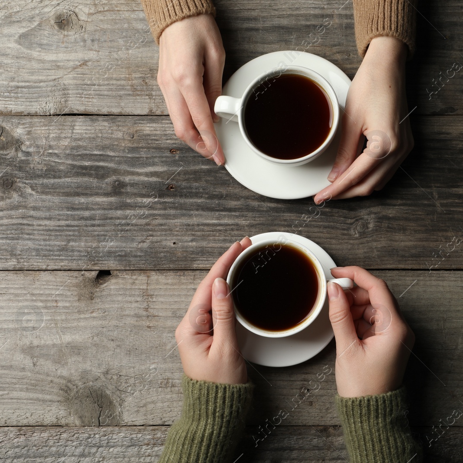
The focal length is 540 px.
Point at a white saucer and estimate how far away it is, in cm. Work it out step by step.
Location: (262, 167)
Opposite edges: (269, 196), (291, 52)
Span in pixels = sqrt((291 - 269)^2 + (196 - 52)^2) = 146 px
Actual span: about 14.9 cm
Distance = focal length * actual span / span in pixels = 540 * 14.9 / 146 = 55.1 cm
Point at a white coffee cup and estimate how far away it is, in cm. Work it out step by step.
Location: (269, 77)
Opposite edges: (213, 106), (338, 114)
Span in pixels = sqrt((338 - 213)^2 + (114 - 106)^2) = 125 px
Actual span: about 12.1 cm
Distance = focal length * actual span / span in pixels = 540 * 12.1 / 125 = 52.3 cm
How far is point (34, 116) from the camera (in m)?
0.602
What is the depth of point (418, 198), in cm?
59.5
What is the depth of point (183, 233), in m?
0.593
